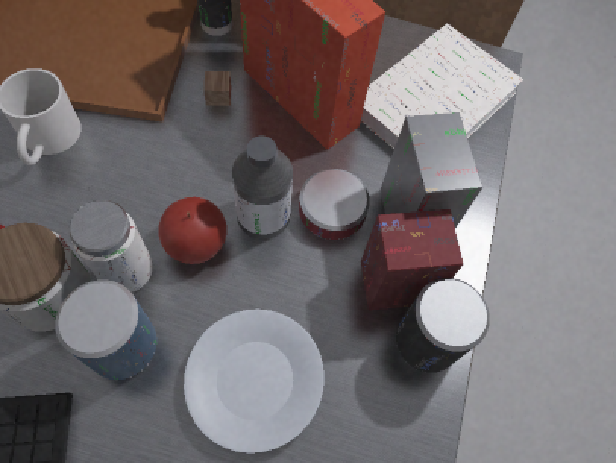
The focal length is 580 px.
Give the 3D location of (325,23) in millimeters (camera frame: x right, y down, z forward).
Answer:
(18, -214, 589)

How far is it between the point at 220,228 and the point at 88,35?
0.39 metres

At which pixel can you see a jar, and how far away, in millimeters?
(111, 245), 566 millimeters

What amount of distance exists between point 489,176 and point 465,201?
0.641ft

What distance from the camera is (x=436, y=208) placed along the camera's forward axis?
1.976ft

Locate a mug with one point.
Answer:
(41, 128)

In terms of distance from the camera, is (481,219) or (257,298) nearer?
(257,298)

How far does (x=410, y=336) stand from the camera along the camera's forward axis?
0.61 m

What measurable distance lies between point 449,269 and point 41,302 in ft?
1.32

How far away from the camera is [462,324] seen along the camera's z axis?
0.57m

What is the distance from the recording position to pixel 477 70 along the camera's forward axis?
31.63 inches

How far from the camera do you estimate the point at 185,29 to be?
0.82 metres

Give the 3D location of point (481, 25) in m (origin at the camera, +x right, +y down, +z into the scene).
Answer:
(0.343, -0.407, 1.119)

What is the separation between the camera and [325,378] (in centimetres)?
65.0

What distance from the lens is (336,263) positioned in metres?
0.71

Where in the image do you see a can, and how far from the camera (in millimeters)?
[334, 204], 699 millimeters

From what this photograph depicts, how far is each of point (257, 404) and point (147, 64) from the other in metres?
0.48

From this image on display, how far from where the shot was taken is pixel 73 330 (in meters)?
0.55
